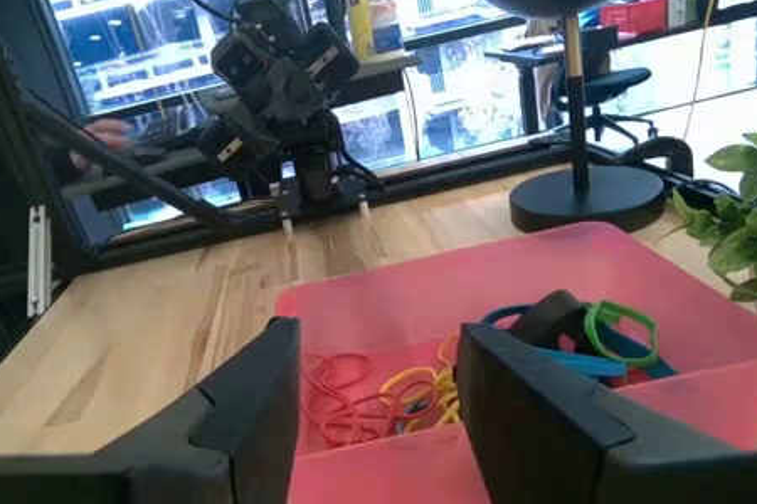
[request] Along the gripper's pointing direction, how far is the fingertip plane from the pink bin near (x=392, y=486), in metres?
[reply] approx. 0.108 metres
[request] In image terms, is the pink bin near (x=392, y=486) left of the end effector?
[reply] no
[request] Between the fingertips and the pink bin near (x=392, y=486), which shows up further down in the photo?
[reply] the pink bin near (x=392, y=486)
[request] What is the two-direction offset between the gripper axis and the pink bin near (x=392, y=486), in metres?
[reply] right 0.018 metres / down 0.144 metres
